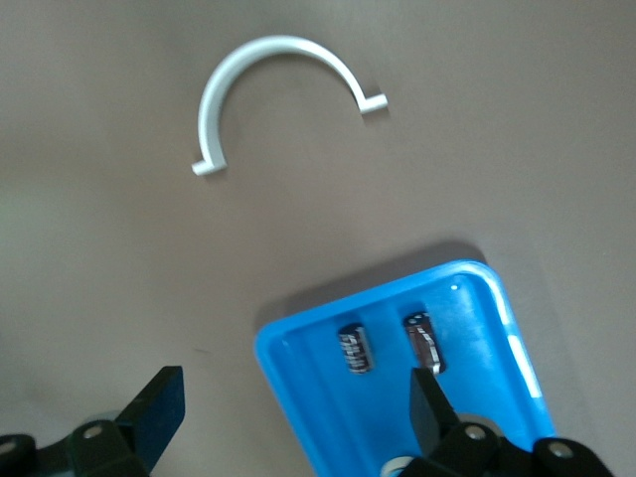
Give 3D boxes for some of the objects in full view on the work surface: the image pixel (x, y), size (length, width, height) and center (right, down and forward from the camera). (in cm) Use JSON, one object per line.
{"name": "white curved handle", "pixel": [222, 79], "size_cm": [19.6, 9.6, 2.6], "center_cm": [-4.2, -13.6, 36.8]}

